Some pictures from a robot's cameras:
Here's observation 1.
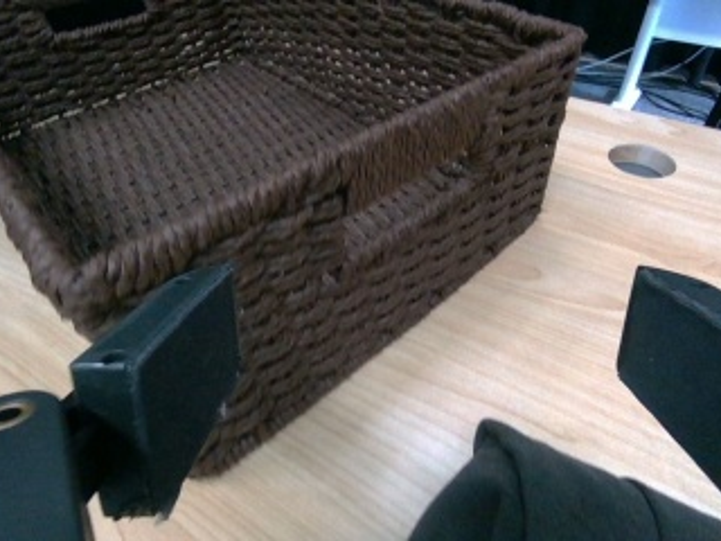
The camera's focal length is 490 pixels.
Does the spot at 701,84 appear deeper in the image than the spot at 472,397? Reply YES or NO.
YES
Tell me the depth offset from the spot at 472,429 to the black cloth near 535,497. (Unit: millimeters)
-68 mm
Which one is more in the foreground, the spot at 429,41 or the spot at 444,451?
the spot at 444,451
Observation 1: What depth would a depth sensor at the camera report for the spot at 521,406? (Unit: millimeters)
227 mm
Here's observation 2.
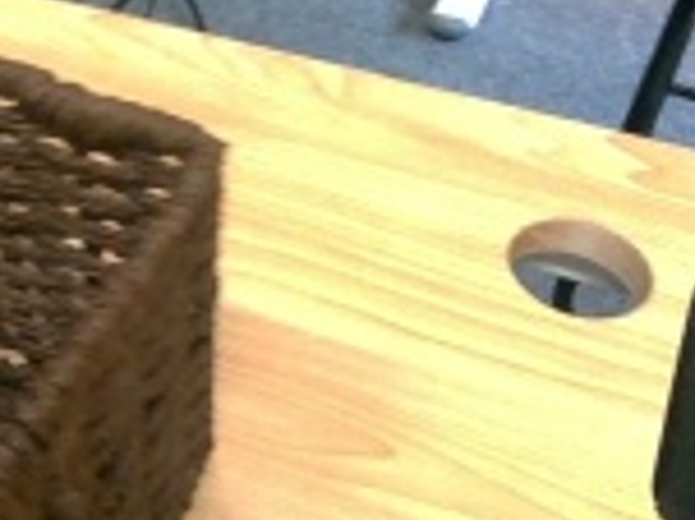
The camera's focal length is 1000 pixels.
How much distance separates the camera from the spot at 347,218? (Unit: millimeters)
384 mm
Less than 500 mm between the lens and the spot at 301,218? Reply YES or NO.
YES
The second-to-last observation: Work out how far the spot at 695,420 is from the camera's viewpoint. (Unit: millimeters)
75 mm
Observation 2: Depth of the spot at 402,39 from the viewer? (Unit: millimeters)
1571 mm
